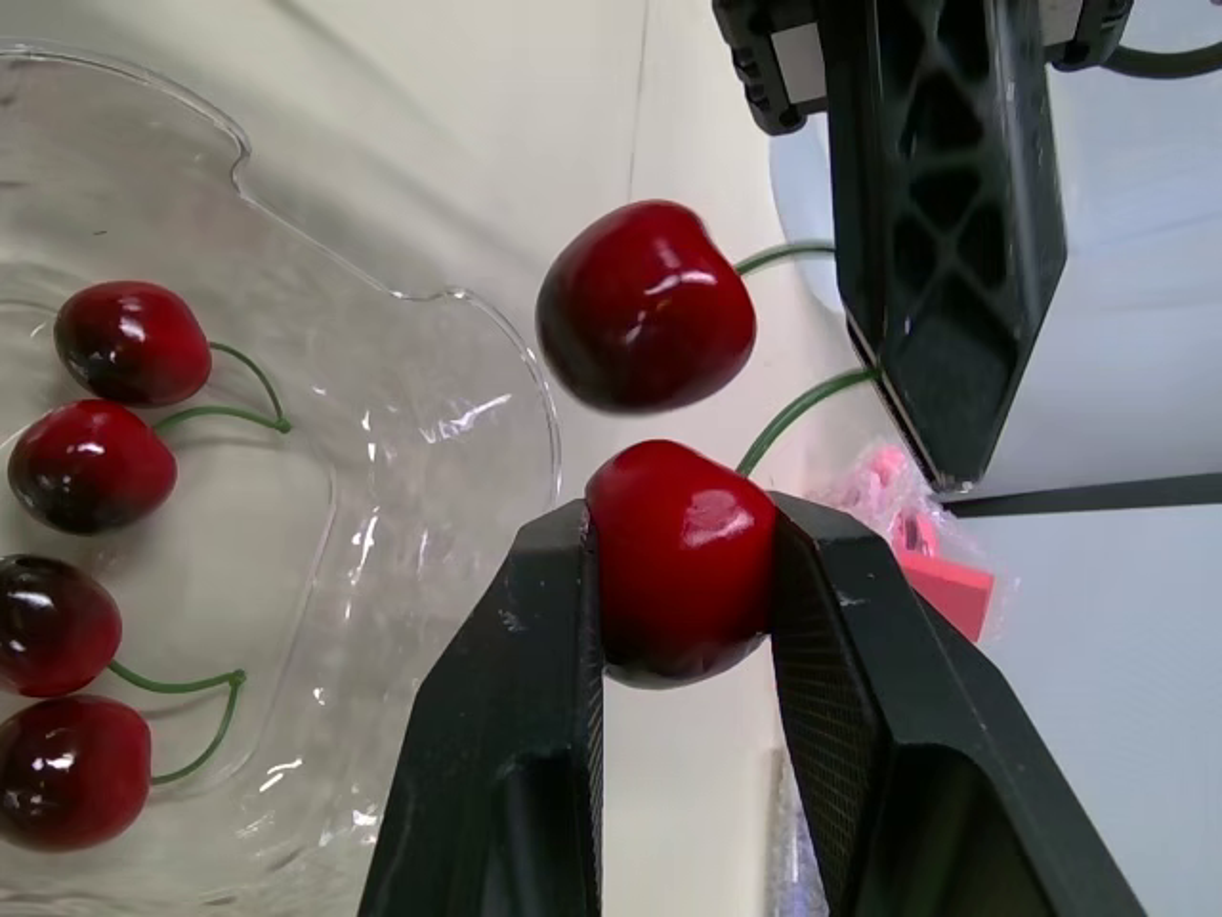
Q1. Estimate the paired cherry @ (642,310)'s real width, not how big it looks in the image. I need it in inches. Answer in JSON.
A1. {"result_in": 1.1}

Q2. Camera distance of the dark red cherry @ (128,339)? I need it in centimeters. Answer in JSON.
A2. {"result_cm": 17.0}

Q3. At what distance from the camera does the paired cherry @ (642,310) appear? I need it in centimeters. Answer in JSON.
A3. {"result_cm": 9.7}

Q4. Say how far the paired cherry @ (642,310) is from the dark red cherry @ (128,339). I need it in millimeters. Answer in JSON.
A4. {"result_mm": 136}

